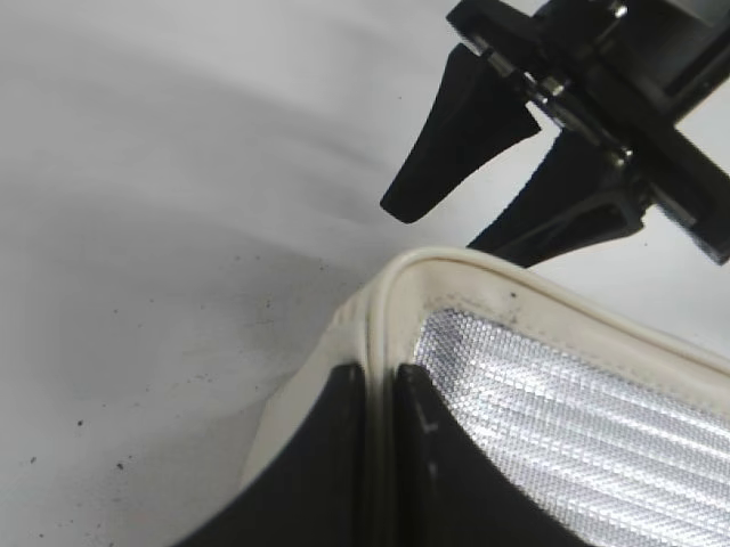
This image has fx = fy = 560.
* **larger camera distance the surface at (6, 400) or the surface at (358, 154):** the surface at (358, 154)
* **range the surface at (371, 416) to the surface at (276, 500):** 3 cm
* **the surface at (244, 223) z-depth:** 27 cm
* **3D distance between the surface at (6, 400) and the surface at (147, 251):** 8 cm
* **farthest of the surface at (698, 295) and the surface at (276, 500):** the surface at (698, 295)
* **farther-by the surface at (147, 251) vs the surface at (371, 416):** 15 cm
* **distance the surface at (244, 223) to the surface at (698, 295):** 26 cm
